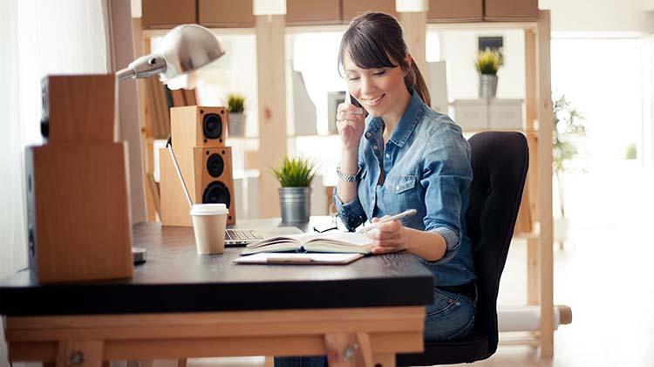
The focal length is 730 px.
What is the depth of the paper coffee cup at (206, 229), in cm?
156.5
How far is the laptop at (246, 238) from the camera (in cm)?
188.7
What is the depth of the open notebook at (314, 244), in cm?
153.3
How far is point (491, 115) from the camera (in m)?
3.62
